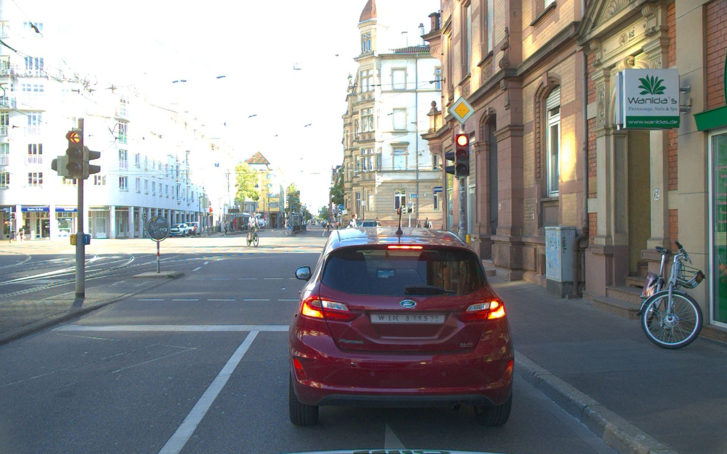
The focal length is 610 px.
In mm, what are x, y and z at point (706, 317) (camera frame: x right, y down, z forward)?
(3720, 993, 6745)

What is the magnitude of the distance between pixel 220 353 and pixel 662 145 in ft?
21.4

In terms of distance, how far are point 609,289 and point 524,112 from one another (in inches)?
224

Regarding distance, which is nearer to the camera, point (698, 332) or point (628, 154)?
point (698, 332)

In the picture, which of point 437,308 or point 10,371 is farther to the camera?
point 10,371

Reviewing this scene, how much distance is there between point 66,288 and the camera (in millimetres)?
13604

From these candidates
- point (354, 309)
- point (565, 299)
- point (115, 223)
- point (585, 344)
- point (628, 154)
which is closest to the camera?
point (354, 309)

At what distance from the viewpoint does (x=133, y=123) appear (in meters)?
69.1

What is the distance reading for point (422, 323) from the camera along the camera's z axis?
4202mm

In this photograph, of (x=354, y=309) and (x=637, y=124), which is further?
(x=637, y=124)

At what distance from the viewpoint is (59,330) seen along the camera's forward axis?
8554 millimetres

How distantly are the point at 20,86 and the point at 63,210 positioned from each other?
1225 cm

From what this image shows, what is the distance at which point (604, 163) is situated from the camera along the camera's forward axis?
10308 mm

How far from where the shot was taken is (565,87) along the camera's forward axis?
39.6 ft

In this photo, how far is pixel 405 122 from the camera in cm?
6272

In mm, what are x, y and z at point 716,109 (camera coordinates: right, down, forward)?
(4037, -1258, 7115)

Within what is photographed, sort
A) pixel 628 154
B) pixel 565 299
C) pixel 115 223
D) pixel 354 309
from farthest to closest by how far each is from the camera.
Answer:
pixel 115 223, pixel 565 299, pixel 628 154, pixel 354 309

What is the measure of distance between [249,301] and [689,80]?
27.1ft

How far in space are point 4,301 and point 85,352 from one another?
552cm

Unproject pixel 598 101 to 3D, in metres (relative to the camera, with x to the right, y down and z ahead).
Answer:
(3.96, -2.01, 10.55)

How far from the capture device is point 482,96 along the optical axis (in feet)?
55.0

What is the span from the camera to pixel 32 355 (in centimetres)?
703

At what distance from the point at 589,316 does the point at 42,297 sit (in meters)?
10.1
